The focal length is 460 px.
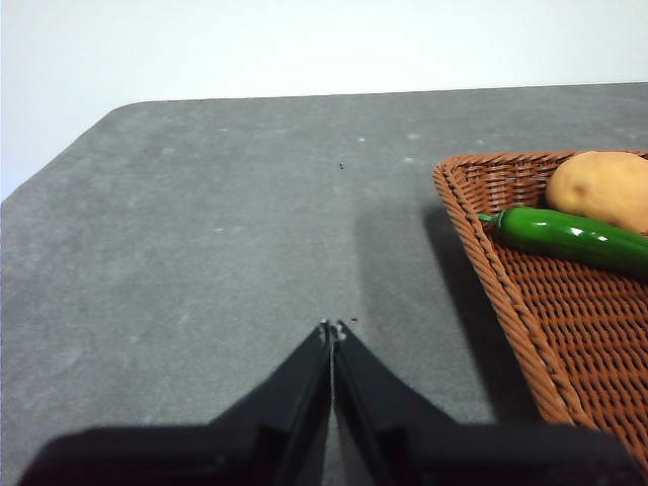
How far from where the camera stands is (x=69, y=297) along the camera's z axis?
0.330 metres

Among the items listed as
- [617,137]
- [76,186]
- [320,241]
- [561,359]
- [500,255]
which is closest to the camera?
[561,359]

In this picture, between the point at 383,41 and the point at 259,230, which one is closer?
the point at 259,230

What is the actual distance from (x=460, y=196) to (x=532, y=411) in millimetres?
141

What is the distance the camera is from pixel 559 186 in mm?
333

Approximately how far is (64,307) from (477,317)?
28.2 centimetres

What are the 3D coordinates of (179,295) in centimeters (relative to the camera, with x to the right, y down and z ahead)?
(-10.9, 3.7, 32.9)

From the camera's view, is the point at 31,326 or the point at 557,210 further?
the point at 557,210

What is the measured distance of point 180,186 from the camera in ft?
1.554

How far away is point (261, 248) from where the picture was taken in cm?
37.5

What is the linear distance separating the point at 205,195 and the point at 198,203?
0.048 ft

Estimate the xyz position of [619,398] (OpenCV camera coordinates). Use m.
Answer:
(0.143, 0.077, 0.230)

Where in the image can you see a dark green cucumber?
(572, 236)

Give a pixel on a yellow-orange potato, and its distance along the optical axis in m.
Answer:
[601, 186], 0.313 m

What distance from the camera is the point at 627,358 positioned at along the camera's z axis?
0.823ft

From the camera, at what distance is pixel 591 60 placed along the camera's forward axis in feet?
2.331

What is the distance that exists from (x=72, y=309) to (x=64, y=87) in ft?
1.745

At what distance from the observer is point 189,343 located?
290 mm

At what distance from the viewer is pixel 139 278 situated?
0.347m

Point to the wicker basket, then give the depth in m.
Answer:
(506, 295), 0.232 m
